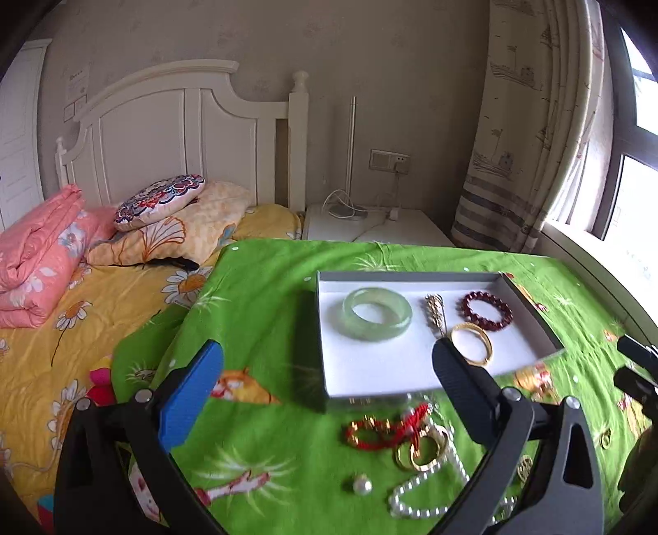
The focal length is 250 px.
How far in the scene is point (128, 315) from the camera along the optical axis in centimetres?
45.6

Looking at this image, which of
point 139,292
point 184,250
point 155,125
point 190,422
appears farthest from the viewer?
point 155,125

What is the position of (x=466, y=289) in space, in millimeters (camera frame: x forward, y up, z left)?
(332, -27, -203)

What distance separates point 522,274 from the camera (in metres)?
0.395

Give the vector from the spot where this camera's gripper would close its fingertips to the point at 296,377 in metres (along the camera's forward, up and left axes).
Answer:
(0.084, -0.062, 0.028)

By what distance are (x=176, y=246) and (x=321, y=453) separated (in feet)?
2.164

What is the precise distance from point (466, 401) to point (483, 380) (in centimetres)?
1.0

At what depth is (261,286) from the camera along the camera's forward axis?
1.071ft

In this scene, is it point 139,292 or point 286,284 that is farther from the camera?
point 139,292

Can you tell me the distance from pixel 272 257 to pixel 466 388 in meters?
0.347

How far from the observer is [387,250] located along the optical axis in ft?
1.386

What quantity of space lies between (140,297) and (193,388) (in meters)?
0.612

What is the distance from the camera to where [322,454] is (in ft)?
0.510

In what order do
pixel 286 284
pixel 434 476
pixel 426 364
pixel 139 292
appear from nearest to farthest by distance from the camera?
pixel 434 476 < pixel 426 364 < pixel 286 284 < pixel 139 292

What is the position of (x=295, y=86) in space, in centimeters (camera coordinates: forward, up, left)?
(76.3, 69.1, 12.2)

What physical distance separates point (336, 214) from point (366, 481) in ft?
2.925

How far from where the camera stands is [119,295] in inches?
20.08

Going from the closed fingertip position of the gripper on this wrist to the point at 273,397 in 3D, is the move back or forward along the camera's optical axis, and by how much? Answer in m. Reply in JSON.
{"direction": "forward", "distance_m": 0.064}

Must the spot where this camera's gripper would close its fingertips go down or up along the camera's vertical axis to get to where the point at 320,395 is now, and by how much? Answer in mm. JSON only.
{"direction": "down", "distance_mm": 73}

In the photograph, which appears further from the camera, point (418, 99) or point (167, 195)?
point (418, 99)

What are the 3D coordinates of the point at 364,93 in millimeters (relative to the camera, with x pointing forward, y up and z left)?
(818, 703, -145)

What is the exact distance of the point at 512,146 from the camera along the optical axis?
0.613 metres

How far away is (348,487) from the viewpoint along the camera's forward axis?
0.133m

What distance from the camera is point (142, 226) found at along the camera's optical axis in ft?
2.096

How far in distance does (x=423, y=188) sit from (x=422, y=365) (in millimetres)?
991

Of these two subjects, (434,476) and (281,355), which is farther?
(281,355)

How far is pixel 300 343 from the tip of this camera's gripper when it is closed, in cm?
12.8
